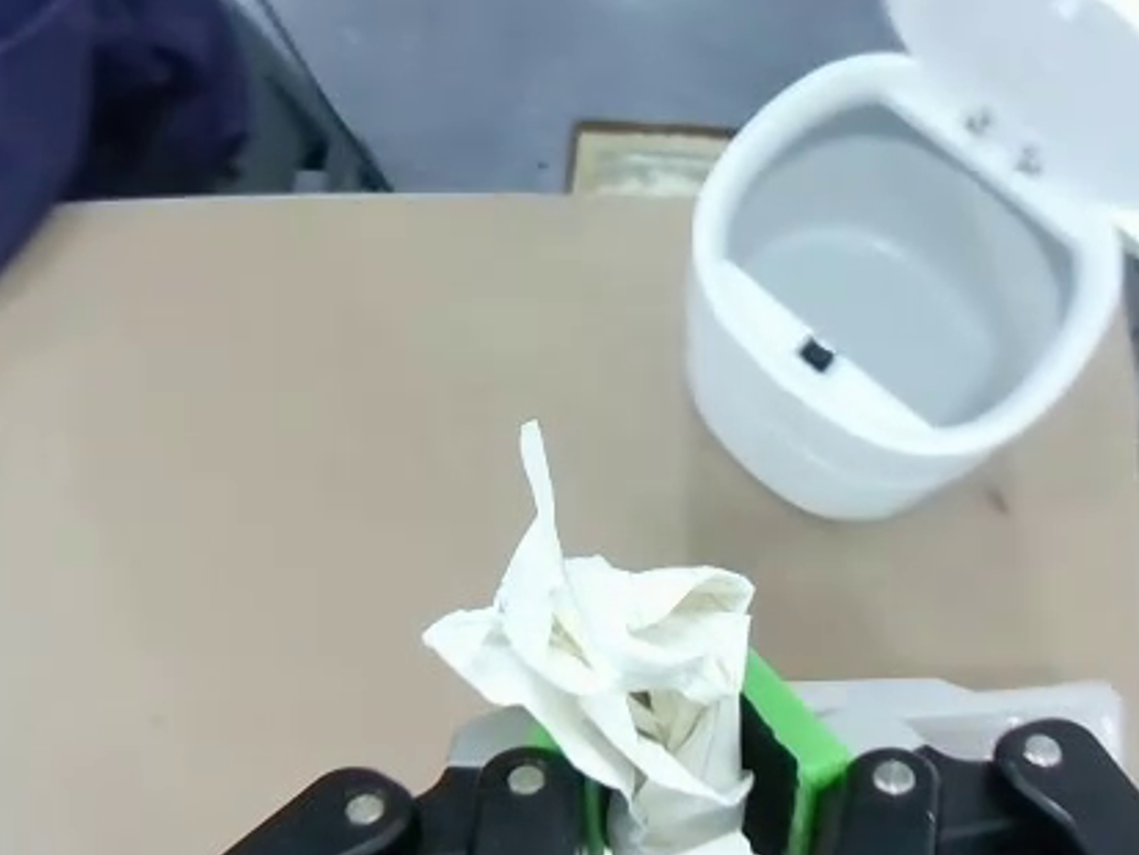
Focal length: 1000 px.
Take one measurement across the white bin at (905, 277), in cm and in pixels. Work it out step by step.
Real size: about 13.4 cm
Edges: (763, 110), (1091, 353)
Size in the image = sqrt((1091 - 763)^2 + (353 - 110)^2) = 408 px
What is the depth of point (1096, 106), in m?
0.26
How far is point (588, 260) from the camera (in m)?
0.45
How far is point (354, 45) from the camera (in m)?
1.52
